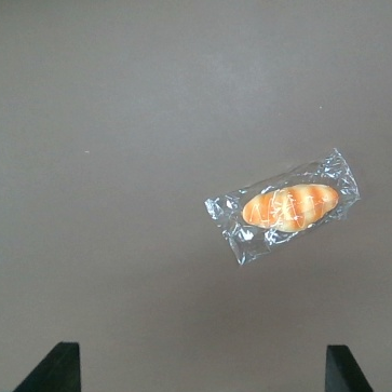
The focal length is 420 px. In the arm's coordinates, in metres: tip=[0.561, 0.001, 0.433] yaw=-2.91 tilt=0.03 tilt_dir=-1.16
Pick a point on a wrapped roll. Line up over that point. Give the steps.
Wrapped roll: pixel (285, 206)
Going straight down, the gripper lands at: (222, 191)
Offset right in the picture ≈ 0.088 m
Offset up in the picture ≈ -0.021 m
Picture right, in the arm's axes = (cos(yaw), sin(yaw)) = (cos(-2.91), sin(-2.91)) = (-0.973, -0.230)
Picture up, in the arm's axes = (-sin(yaw), cos(yaw)) = (0.230, -0.973)
Move = offset right · picture right + offset up · picture up = 0.088 · (-0.973, -0.230) + (-0.021) · (0.230, -0.973) = (-0.090, 0.000) m
Target = tip + move = (0.561, 0.001) + (-0.090, 0.000) = (0.471, 0.001) m
Length of the move = √((-0.090)² + 0.000²) = 0.090 m
Already lined up (within 0.02 m)? 0.090 ≥ 0.02, so no
